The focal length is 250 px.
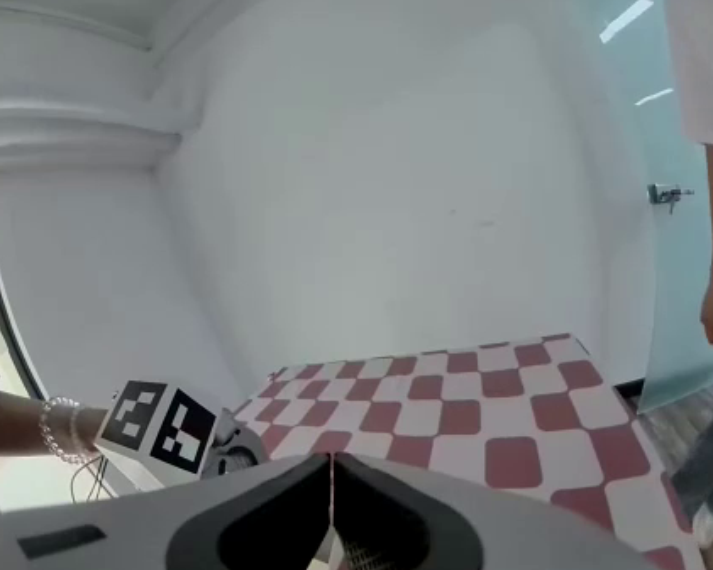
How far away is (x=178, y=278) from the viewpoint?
1434 mm

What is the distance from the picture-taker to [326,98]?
1044 millimetres

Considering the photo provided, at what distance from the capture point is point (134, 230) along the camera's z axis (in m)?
1.21

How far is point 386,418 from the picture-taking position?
16.30 inches

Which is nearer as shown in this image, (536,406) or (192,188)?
(536,406)

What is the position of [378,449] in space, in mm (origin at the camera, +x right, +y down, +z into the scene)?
(38, 251, 345)

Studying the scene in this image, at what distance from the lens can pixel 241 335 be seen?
149.8cm

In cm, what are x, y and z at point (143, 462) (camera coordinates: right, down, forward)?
(-13.0, 10.5, 10.2)

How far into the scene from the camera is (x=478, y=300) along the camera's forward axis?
1080 millimetres

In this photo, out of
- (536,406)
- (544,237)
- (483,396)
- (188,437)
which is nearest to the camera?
(188,437)

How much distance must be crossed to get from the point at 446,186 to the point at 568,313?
767 millimetres

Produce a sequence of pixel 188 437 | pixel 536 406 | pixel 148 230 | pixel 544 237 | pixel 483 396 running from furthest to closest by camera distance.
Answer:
pixel 148 230, pixel 544 237, pixel 483 396, pixel 536 406, pixel 188 437

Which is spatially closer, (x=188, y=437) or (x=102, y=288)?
(x=188, y=437)

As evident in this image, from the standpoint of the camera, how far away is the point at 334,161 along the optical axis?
1.10 meters

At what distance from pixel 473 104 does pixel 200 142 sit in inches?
54.63

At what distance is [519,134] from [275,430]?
129.6 centimetres

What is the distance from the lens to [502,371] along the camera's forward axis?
447 mm

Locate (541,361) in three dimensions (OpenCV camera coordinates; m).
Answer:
(0.365, 0.137, 0.433)

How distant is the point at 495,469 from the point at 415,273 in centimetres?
92.6

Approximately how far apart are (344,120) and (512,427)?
1.21 metres

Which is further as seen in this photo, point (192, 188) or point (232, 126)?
point (192, 188)

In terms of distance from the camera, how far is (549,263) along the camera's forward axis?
0.96 metres

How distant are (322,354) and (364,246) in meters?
0.63
